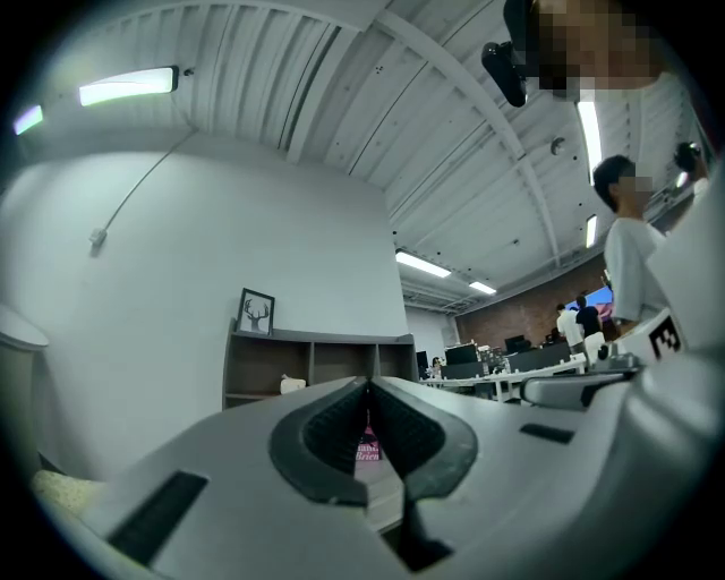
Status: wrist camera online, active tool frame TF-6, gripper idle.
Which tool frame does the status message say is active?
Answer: The active tool frame is TF-6.
Determine whether the spot at (332, 204) is positioned at a distance of less than 2 ft from the camera. Return JSON.
Answer: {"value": false}
From the spot at (449, 230), how far is the point seen at (293, 385), in feet? A rough figure will do. Return JSON.
Answer: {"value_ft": 9}
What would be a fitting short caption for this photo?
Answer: Gripper's view of an office
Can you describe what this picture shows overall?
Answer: A wide-angle view over a gripper's closed jaws shows a white-walled office with a low shelf holding a framed deer picture, long desks with monitors, and several people on the right.
What's the distance to the point seen at (293, 385) from the camera position, in feet? A rough figure will do. Return JSON.
Answer: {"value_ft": 2}
Calculate the distance from the spot at (283, 214) to the spot at (450, 312). [feet] A rough figure will do. Return JSON.
Answer: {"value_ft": 17}
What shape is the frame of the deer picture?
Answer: The frame is rectangular.
